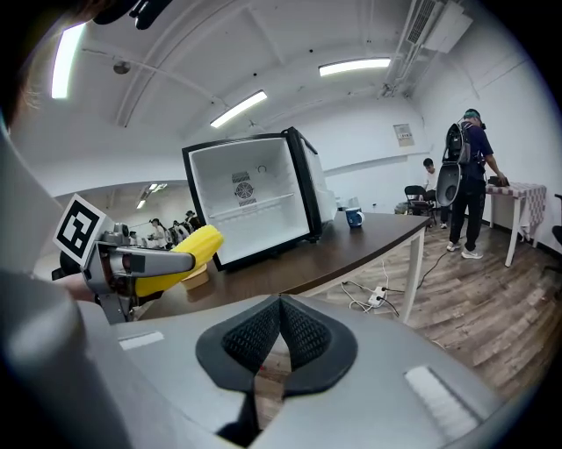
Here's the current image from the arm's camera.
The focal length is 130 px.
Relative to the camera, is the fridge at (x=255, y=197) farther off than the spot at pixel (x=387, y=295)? no
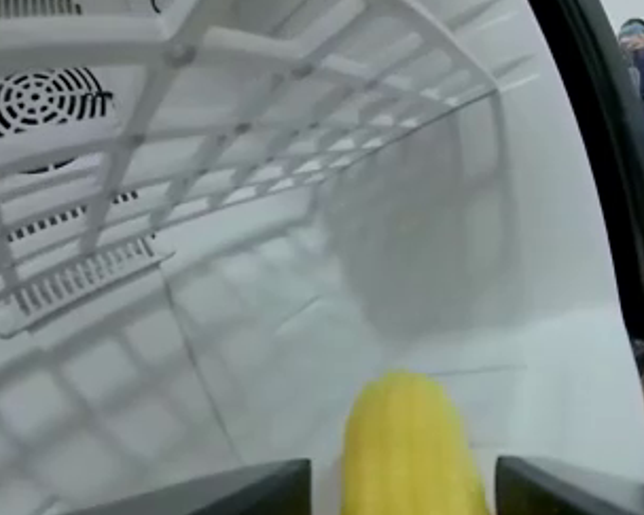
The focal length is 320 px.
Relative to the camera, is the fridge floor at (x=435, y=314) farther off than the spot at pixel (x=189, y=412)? yes
